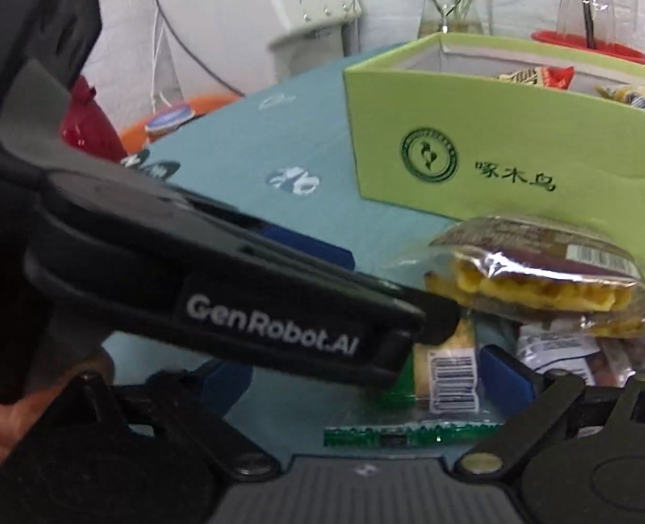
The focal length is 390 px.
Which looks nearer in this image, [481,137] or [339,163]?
[481,137]

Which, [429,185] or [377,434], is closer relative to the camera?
[377,434]

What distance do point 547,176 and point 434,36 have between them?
18.8 cm

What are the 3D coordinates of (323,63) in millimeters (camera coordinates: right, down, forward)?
(-7, -423, 760)

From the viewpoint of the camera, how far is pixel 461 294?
0.150m

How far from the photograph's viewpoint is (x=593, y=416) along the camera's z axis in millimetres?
71

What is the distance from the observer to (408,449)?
13.0cm

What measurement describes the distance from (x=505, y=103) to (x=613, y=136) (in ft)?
0.187

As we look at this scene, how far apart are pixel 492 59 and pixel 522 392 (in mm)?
295

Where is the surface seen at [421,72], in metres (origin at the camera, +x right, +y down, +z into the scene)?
(0.050, -0.099, 0.182)

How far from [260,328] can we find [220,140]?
0.370 meters

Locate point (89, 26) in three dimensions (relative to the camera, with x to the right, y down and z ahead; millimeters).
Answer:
(-89, -84, 105)

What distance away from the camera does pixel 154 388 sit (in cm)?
8.1

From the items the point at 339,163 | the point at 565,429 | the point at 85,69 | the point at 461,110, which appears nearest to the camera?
the point at 565,429

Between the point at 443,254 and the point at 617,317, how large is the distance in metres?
0.075

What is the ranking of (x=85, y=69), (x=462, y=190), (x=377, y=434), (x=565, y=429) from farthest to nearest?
(x=85, y=69) > (x=462, y=190) > (x=377, y=434) > (x=565, y=429)

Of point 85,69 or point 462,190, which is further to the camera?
point 85,69

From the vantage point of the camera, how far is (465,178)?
8.10 inches

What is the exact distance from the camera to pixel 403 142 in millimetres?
216

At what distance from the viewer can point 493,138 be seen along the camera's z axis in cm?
18.1

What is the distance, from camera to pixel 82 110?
478 mm

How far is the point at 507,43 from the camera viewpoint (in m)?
0.263

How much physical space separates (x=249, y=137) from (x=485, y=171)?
26.5 centimetres
